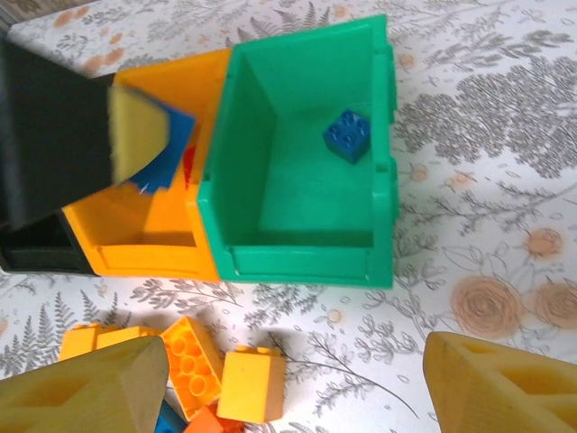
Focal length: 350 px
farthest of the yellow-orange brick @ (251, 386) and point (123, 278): point (123, 278)
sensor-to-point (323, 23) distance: 14.7in
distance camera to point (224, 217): 9.4in
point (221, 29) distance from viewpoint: 16.9in
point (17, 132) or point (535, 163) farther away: point (535, 163)
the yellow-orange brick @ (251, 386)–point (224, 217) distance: 4.3in
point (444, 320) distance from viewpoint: 8.8in
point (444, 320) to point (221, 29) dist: 15.9in
